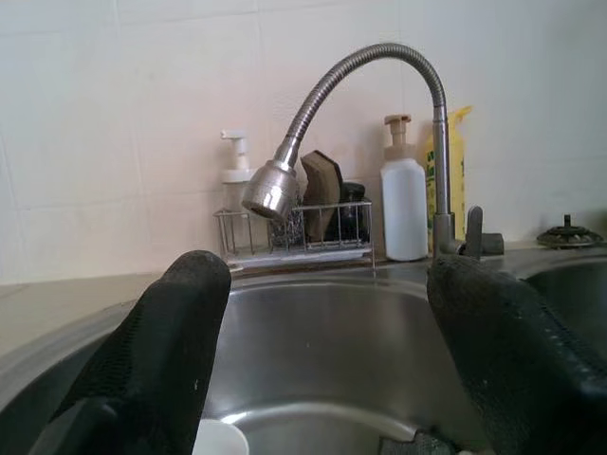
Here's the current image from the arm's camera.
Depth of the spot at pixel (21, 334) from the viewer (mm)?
387 millimeters
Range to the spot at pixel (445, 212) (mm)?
448 millimeters
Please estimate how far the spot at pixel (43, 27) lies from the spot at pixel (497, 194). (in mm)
675 millimeters
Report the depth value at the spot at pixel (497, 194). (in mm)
564 millimeters
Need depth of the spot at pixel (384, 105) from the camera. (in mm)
543 millimeters
